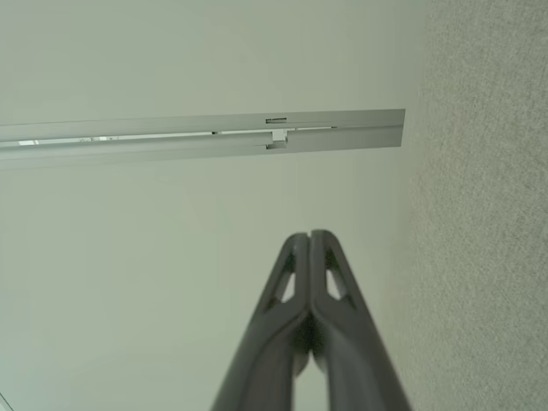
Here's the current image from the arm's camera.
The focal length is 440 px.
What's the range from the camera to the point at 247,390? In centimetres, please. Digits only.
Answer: 6.4
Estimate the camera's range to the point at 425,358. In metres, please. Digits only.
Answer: 0.355
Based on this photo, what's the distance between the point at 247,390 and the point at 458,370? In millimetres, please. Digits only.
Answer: 272
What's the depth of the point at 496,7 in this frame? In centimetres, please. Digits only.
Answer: 22.2
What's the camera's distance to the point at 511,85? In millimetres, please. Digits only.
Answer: 210
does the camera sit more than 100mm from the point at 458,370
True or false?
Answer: True.
